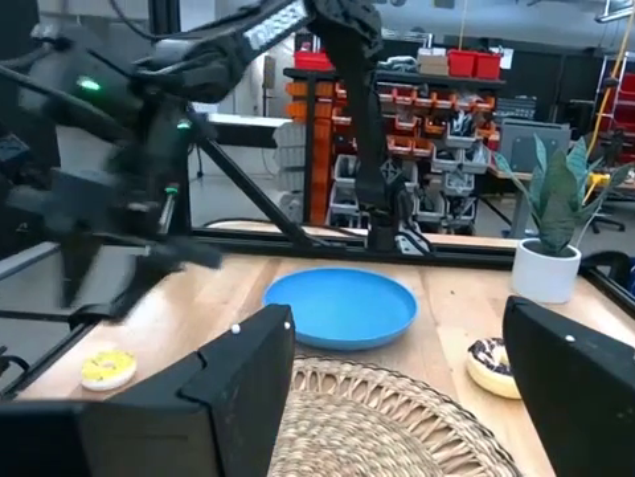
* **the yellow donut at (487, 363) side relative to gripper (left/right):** right
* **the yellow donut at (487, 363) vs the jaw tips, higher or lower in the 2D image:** lower
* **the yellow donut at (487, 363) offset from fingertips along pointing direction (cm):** 27
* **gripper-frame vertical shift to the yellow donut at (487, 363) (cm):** down: 22
